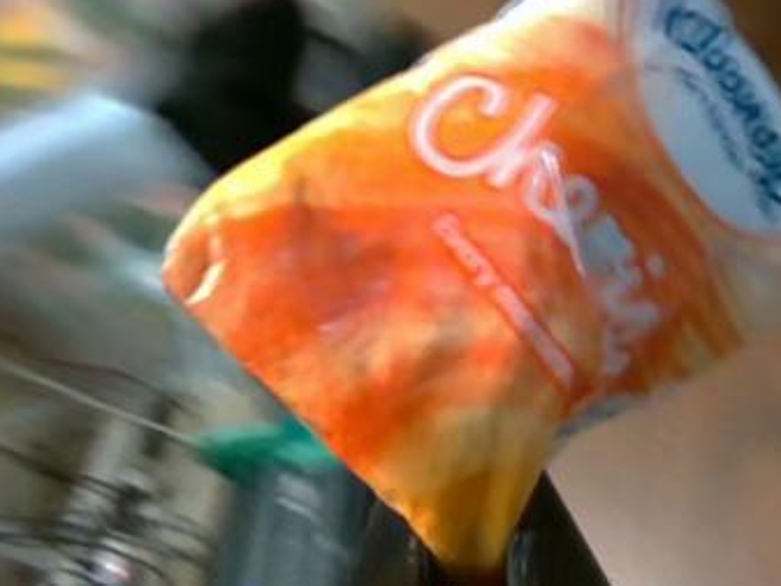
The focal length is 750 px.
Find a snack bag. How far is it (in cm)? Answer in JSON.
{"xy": [497, 253], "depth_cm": 8.1}
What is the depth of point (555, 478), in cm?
30.2
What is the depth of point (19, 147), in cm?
35.1
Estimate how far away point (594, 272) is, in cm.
8.5
